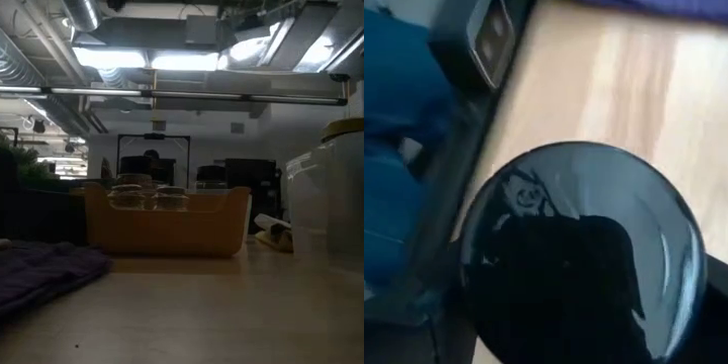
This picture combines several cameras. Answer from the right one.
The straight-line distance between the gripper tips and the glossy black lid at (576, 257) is 4.4 cm.
